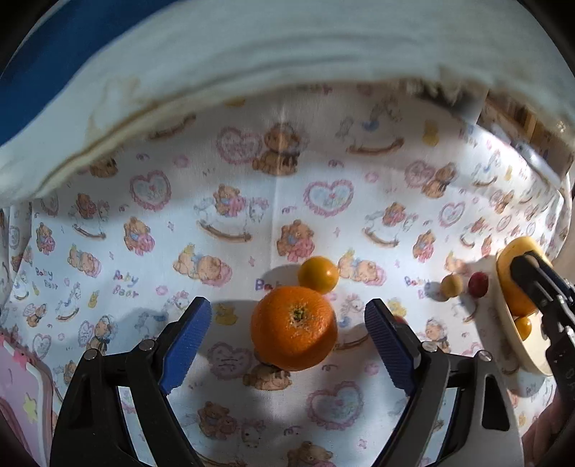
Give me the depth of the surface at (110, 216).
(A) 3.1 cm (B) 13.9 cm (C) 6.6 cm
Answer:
B
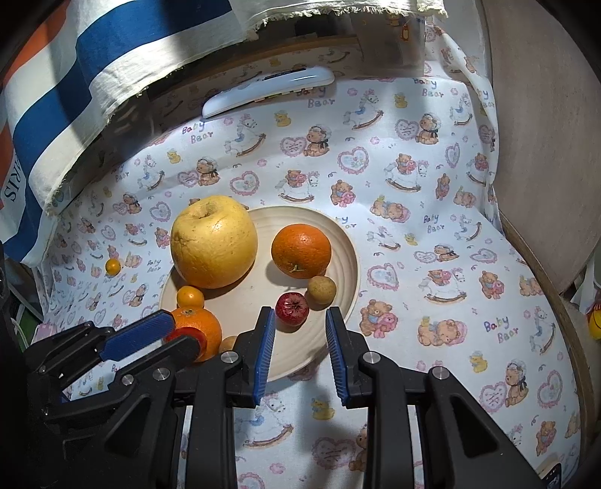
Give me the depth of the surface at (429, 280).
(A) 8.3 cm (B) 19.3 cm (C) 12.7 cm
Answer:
B
